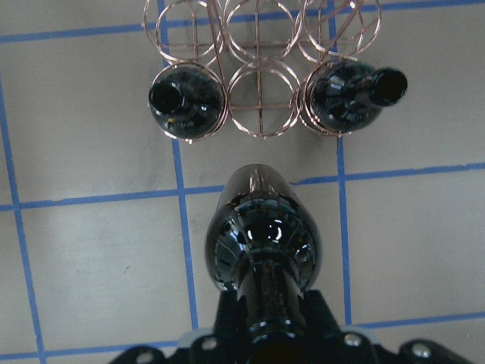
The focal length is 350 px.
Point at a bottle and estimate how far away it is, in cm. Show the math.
Location: (347, 94)
Opposite edges: (350, 131), (358, 62)
Apparent size = sqrt((358 - 350)^2 + (131 - 62)^2) = 69 px
Real size ≈ 6.6 cm
Distance from the camera = focal length * real size / apparent size = 350 * 6.6 / 69 = 33.5 cm
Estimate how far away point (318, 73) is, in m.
0.388
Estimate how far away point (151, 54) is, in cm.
49.1
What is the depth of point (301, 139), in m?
0.508
